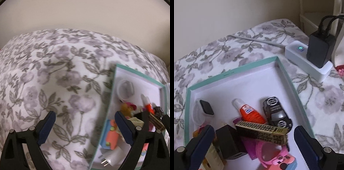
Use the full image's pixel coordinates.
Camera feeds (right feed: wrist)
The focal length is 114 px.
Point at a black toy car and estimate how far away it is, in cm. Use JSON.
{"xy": [276, 112], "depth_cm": 16.2}
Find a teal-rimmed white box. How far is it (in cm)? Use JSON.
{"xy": [232, 73], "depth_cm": 24.7}
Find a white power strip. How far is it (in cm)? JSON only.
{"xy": [307, 63], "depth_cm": 20.9}
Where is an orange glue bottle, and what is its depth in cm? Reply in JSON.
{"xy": [249, 112], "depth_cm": 19.1}
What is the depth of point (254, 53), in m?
0.29
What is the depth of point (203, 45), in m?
0.39
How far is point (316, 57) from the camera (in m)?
0.18
